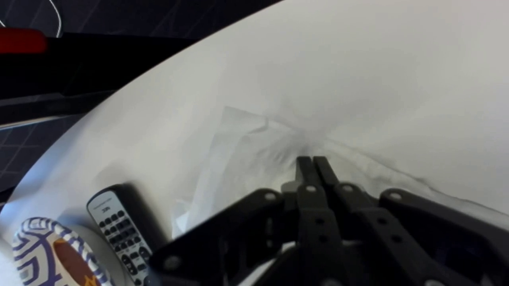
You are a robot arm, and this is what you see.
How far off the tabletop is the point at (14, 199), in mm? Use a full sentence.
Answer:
Measured up from the tabletop, the point at (14, 199) is at 0 millimetres.
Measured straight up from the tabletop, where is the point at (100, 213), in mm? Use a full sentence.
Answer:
Relative to the tabletop, the height of the point at (100, 213) is 21 millimetres.
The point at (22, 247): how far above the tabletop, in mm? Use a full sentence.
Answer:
Measured up from the tabletop, the point at (22, 247) is at 31 millimetres.
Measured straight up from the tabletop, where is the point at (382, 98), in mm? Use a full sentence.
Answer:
Measured up from the tabletop, the point at (382, 98) is at 0 millimetres.
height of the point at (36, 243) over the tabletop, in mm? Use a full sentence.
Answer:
Relative to the tabletop, the height of the point at (36, 243) is 20 millimetres.
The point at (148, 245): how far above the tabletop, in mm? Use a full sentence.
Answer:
The point at (148, 245) is 20 millimetres above the tabletop.
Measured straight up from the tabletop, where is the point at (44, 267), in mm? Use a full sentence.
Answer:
Measured up from the tabletop, the point at (44, 267) is at 16 millimetres.
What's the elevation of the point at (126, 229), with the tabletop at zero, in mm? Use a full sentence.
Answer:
Measured up from the tabletop, the point at (126, 229) is at 21 millimetres.
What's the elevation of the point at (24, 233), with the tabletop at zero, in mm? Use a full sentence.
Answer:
Relative to the tabletop, the height of the point at (24, 233) is 33 millimetres.
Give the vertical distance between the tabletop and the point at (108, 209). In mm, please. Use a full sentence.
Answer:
The point at (108, 209) is 22 millimetres above the tabletop.
